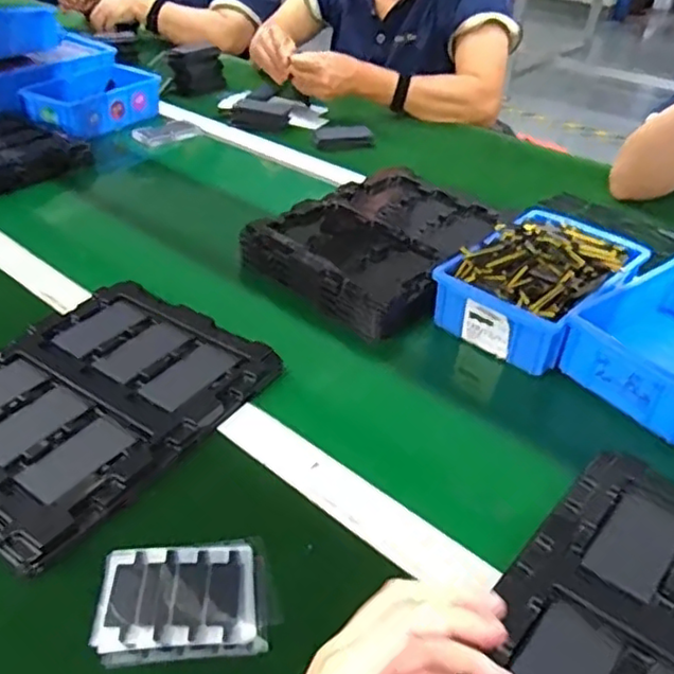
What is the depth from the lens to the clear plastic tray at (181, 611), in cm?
45.1
